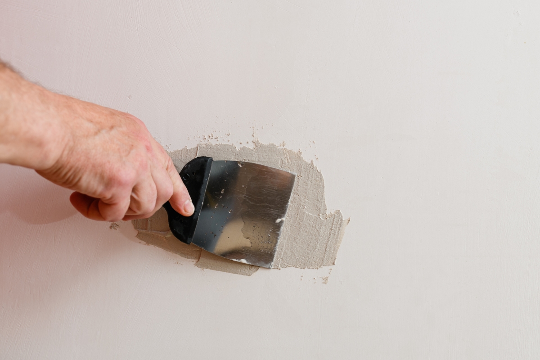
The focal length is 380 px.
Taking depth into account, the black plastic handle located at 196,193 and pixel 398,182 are 21.3 centimeters apart.
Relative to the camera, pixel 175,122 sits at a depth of 40.1 centimeters.
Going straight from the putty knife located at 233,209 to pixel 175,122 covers 11.3 centimeters.
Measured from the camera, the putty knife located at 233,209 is 38.4 centimeters away.
